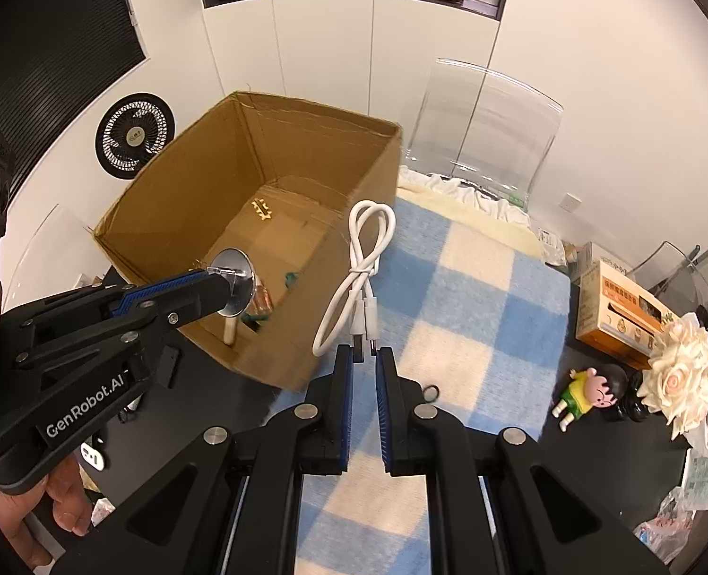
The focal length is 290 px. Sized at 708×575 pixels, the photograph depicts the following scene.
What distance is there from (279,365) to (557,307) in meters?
0.46

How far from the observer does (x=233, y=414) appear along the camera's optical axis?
1.200 feet

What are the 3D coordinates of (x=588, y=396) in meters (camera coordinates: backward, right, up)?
(-0.313, 0.356, -0.170)

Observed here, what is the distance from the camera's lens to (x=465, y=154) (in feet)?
3.52

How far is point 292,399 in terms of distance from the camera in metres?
0.37

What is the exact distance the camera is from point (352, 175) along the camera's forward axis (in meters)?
0.40

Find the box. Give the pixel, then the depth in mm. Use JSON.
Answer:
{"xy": [312, 112], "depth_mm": 326}

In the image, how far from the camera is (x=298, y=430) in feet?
0.23

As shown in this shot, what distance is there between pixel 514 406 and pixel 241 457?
422 millimetres

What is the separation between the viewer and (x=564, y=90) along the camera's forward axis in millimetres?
617

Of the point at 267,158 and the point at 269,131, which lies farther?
the point at 267,158

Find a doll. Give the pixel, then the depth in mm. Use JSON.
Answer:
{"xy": [590, 390], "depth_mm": 308}

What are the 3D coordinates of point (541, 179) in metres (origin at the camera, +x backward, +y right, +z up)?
(-0.993, 0.801, 0.457)

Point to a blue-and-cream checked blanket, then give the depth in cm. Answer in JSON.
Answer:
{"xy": [477, 288], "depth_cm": 43.9}

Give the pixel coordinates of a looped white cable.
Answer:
[359, 265]

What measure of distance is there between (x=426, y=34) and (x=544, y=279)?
878 mm

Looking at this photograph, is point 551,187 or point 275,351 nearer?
point 275,351

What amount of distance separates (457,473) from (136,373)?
0.322ft

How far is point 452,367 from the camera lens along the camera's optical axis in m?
0.39

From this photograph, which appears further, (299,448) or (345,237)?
(345,237)

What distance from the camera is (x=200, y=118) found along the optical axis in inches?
12.34

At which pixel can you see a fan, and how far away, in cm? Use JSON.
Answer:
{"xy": [134, 135], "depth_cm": 49.3}

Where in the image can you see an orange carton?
(615,313)
